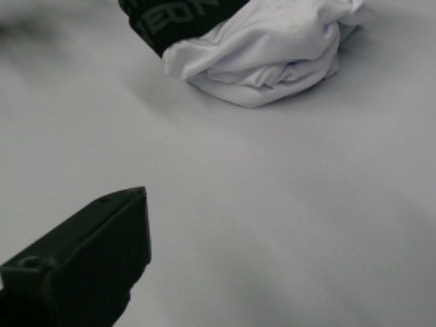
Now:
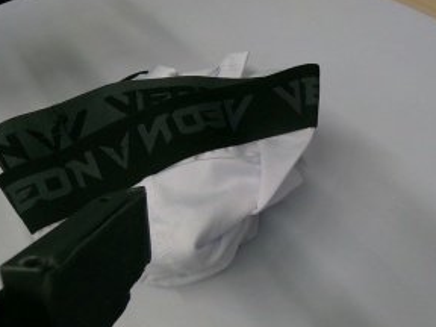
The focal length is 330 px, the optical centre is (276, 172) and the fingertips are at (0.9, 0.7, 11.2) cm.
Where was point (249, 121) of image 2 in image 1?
out of view
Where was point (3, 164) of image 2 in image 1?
out of view
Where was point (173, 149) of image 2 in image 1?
out of view
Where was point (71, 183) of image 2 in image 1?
[192, 14]
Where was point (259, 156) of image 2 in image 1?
out of view
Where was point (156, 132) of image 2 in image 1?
out of view
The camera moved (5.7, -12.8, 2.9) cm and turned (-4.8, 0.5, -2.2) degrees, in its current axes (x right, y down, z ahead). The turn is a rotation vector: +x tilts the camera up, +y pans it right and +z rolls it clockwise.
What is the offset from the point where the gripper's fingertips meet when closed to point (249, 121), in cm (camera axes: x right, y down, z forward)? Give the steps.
Same point in image 1: out of view, so can't triangulate
Depth by eye ≈ 19.6 cm
Right of the camera = (x − centre x) × depth / focal length = (249 − 276) × 19.6 / 330 = -1.6 cm
Down from the camera = (y − centre y) × depth / focal length = (121 − 172) × 19.6 / 330 = -3.0 cm
From the fingertips = (right, down, depth) − fingertips = (-1.6, -3.0, 19.6) − (0.9, 0.7, 11.2) = (-2.5, -3.7, 8.4) cm
Between the fingers? no
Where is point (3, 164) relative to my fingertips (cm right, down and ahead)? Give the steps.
Same point in image 1: out of view, so can't triangulate
Depth by eye ≈ 17.2 cm
Right of the camera ≈ -14.4 cm
Down from the camera ≈ -0.4 cm
From the fingertips = (right, down, depth) − fingertips = (-14.4, -0.4, 17.2) − (0.9, 0.7, 11.2) = (-15.3, -1.1, 6.0) cm
Between the fingers? no
